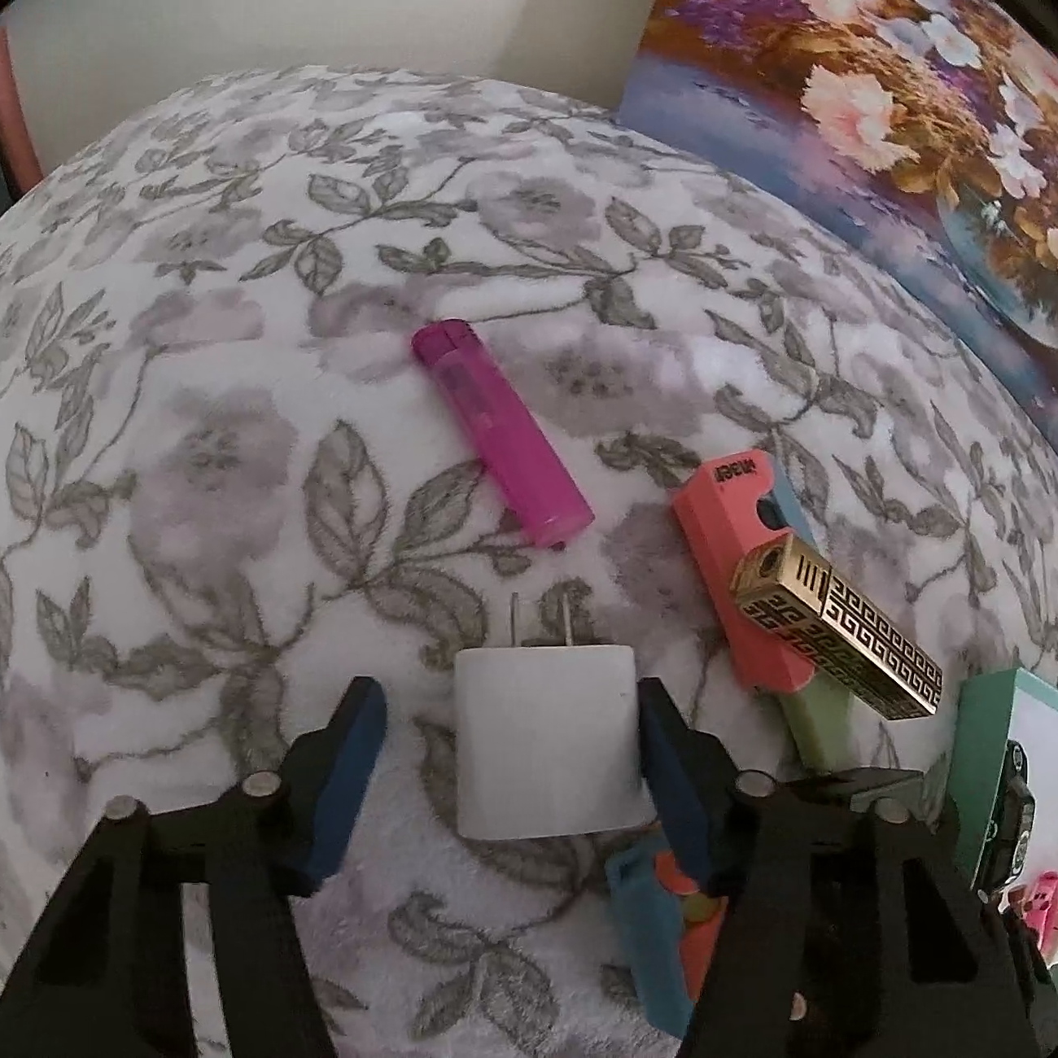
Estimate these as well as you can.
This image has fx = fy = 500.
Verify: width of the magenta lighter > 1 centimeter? yes
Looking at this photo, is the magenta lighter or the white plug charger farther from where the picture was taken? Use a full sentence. Between the magenta lighter and the white plug charger, the greater distance from the camera belongs to the magenta lighter.
